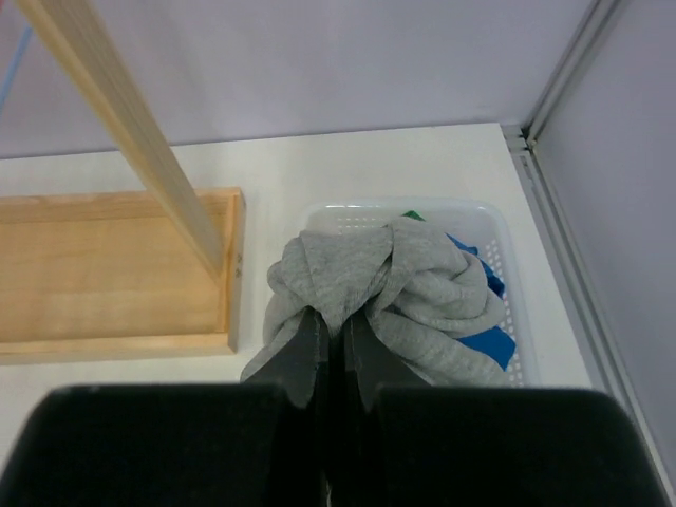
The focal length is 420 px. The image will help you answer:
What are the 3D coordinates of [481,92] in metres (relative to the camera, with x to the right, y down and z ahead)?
(0.230, -0.275, 0.682)

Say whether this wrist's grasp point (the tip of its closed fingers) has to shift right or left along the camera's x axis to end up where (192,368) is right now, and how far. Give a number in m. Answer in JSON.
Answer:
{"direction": "left", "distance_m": 0.194}

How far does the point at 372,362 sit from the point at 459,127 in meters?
0.720

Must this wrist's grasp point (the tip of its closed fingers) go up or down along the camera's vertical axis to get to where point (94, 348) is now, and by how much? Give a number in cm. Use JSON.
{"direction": "down", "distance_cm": 9.0}

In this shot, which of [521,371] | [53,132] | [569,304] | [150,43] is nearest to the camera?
[521,371]

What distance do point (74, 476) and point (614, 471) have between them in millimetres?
40

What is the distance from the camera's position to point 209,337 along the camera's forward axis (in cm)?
50.7

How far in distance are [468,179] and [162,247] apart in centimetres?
49.5

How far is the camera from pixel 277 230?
63.5 centimetres

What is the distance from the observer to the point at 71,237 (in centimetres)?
62.2

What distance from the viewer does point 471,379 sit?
139 millimetres

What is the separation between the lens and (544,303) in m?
0.586

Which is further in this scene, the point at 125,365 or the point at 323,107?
the point at 323,107

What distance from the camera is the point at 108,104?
0.285 metres

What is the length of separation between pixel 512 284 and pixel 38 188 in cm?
73.8

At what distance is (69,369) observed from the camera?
1.766ft

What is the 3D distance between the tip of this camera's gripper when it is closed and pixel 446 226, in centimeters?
42.1

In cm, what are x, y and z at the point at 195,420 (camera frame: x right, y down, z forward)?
(-1.2, 1.3, 3.2)

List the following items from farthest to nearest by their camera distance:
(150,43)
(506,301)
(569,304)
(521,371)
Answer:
(569,304) > (150,43) > (506,301) > (521,371)

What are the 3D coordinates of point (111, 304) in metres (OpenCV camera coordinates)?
(-0.322, 0.065, 0.574)

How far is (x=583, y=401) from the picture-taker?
33 millimetres

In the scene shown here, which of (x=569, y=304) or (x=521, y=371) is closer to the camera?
(x=521, y=371)

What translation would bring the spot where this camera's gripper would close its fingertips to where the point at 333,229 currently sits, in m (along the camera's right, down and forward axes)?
(-0.010, -0.055, 0.378)

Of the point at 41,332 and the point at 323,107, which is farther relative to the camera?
the point at 323,107

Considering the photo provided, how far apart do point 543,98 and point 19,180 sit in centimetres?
88.8

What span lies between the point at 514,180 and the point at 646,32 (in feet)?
0.821

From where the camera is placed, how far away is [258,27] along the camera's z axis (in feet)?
1.772
